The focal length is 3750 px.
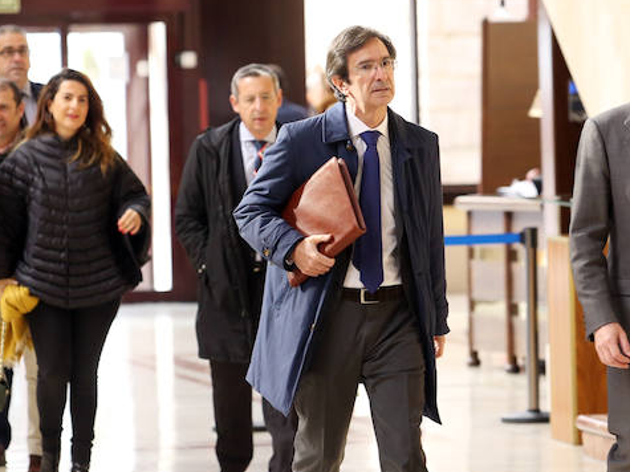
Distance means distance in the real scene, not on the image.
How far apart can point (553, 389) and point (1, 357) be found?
146 inches

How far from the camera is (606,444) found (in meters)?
15.5

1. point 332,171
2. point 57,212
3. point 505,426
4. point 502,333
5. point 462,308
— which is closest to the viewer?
point 332,171

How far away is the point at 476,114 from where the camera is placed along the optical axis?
115 feet

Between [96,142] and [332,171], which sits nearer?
[332,171]

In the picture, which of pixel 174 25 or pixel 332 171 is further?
pixel 174 25

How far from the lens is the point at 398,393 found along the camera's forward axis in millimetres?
9786

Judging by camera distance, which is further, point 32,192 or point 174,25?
point 174,25

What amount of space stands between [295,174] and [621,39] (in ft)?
23.8

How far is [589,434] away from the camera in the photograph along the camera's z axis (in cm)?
1594

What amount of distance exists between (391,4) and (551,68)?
55.8ft

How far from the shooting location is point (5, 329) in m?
14.0

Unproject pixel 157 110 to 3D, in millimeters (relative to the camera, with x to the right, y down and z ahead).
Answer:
(-1381, -1097, 32820)

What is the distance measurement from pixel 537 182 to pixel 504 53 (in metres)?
2.19

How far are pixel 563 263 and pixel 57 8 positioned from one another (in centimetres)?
1585

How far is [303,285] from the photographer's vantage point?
9.77m

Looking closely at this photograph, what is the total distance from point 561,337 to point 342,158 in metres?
7.14

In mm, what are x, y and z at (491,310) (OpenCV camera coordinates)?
(1072, 455, 22769)

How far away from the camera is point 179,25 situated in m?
32.7

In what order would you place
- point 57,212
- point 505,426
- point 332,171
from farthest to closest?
point 505,426 > point 57,212 > point 332,171

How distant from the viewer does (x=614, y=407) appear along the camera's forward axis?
9.79 metres

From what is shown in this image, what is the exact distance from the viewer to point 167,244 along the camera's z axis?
1306 inches

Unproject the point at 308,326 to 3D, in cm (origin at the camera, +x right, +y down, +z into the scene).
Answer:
(-2, 24, 970)
